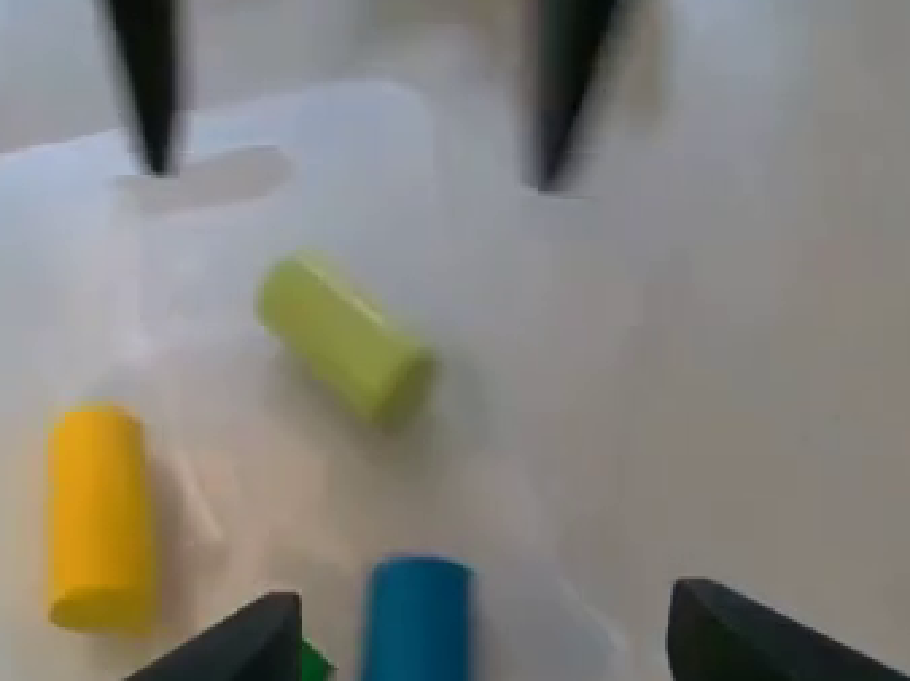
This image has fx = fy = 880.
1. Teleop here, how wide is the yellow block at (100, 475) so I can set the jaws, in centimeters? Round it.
3 cm.
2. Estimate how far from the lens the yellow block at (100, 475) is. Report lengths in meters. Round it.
0.24 m.
